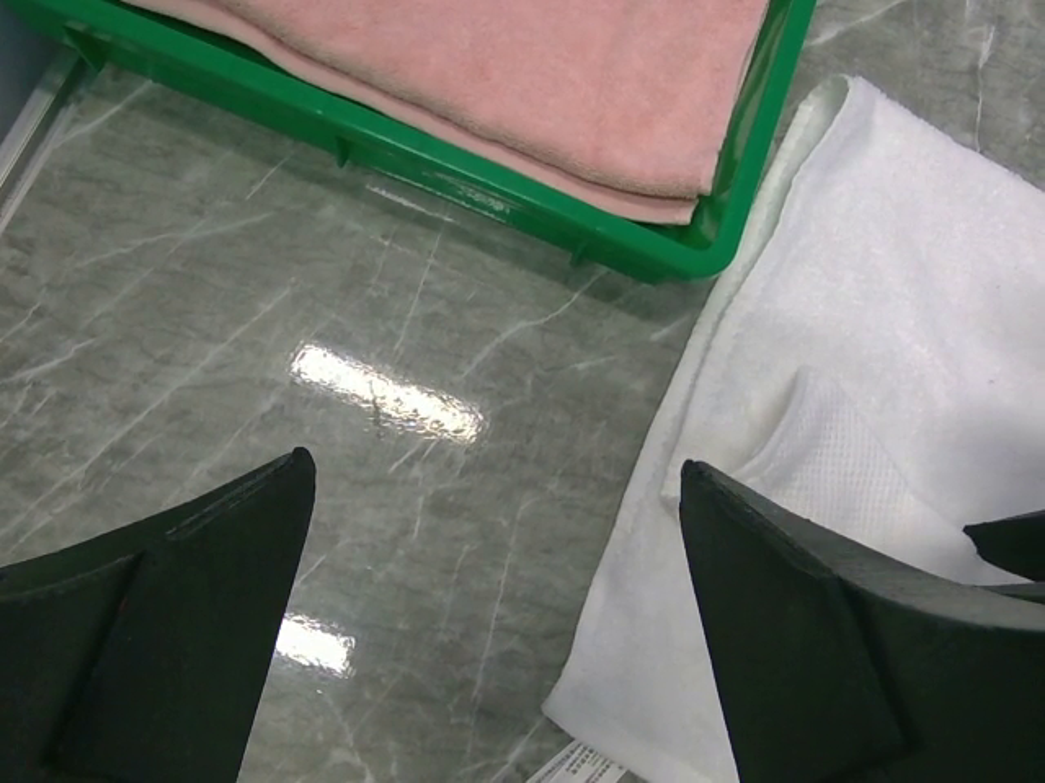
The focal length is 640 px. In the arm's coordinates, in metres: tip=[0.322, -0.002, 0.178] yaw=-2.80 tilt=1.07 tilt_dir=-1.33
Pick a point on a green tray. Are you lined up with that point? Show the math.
Green tray: pixel (492, 180)
Going straight down, the gripper lands at: (452, 494)
Offset right in the picture ≈ 0.010 m
Offset up in the picture ≈ 0.129 m
Picture right, in the arm's axes = (cos(yaw), sin(yaw)) = (cos(-2.80), sin(-2.80)) = (-0.942, -0.335)
Picture up, in the arm's axes = (-sin(yaw), cos(yaw)) = (0.335, -0.942)
Move = offset right × picture right + offset up × picture up = 0.010 × (-0.942, -0.335) + 0.129 × (0.335, -0.942) = (0.034, -0.125) m
Goal = tip + move = (0.322, -0.002) + (0.034, -0.125) = (0.356, -0.127) m
Length of the move = √(0.034² + (-0.125)²) = 0.130 m
Lined up (within 0.02 m)? 0.130 ≥ 0.02, so no
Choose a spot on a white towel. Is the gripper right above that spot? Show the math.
White towel: pixel (866, 327)
Going straight down, the gripper lands at: (452, 494)
Offset right in the picture ≈ 0.223 m
Offset up in the picture ≈ 0.093 m
Picture right, in the arm's axes = (cos(yaw), sin(yaw)) = (cos(-2.80), sin(-2.80)) = (-0.942, -0.335)
Picture up, in the arm's axes = (-sin(yaw), cos(yaw)) = (0.335, -0.942)
Move = offset right × picture right + offset up × picture up = 0.223 × (-0.942, -0.335) + 0.093 × (0.335, -0.942) = (-0.179, -0.162) m
Goal = tip + move = (0.322, -0.002) + (-0.179, -0.162) = (0.143, -0.164) m
Length of the move = √((-0.179)² + (-0.162)²) = 0.241 m
Lined up (within 0.02 m)? 0.241 ≥ 0.02, so no
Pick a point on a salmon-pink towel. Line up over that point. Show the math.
Salmon-pink towel: pixel (523, 66)
Going straight down, the gripper lands at: (452, 494)
Offset right in the picture ≈ 0.028 m
Offset up in the picture ≈ 0.212 m
Picture right, in the arm's axes = (cos(yaw), sin(yaw)) = (cos(-2.80), sin(-2.80)) = (-0.942, -0.335)
Picture up, in the arm's axes = (-sin(yaw), cos(yaw)) = (0.335, -0.942)
Move = offset right × picture right + offset up × picture up = 0.028 × (-0.942, -0.335) + 0.212 × (0.335, -0.942) = (0.045, -0.209) m
Goal = tip + move = (0.322, -0.002) + (0.045, -0.209) = (0.367, -0.211) m
Length of the move = √(0.045² + (-0.209)²) = 0.214 m
Lined up before the move (within 0.02 m)? 0.214 ≥ 0.02, so no
